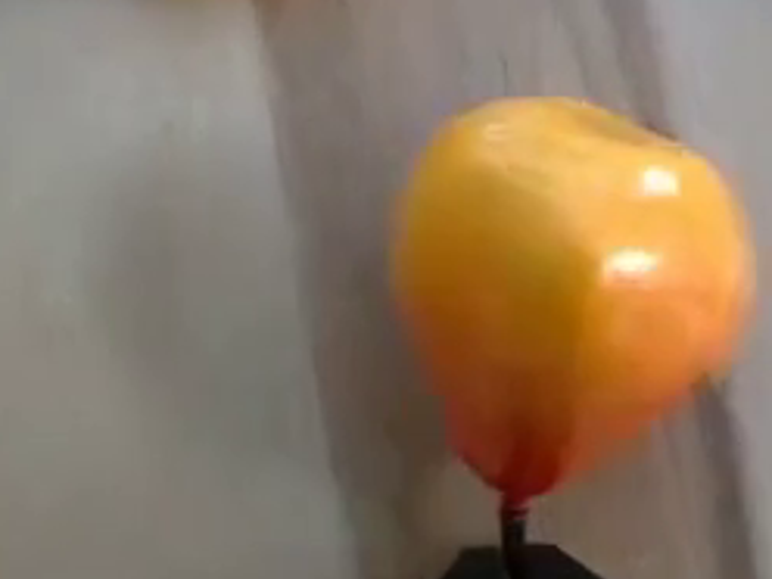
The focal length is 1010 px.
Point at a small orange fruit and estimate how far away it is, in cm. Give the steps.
Location: (571, 284)
Endpoints: (473, 110), (652, 424)
Size in pixels = √((652 - 473)² + (424 - 110)²) = 361 px
Physical size ≈ 3.4 cm
Depth = focal length × physical size / size in pixels = 1010 × 3.4 / 361 = 9.5 cm
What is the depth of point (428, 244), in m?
0.096
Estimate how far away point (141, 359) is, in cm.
11.5
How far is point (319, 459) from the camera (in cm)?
11.4
